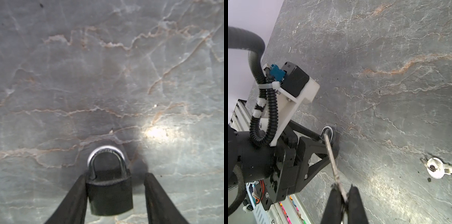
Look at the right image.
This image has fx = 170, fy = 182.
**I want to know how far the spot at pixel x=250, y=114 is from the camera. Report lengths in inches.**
Approximately 22.4 in.

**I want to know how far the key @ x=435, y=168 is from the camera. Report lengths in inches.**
Approximately 7.4 in.

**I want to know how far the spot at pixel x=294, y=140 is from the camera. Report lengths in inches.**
Approximately 8.8 in.

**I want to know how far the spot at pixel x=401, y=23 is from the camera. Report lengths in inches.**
Approximately 9.6 in.

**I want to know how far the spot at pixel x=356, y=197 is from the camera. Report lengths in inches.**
Approximately 3.2 in.

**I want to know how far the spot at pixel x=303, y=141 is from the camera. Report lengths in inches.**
Approximately 8.7 in.

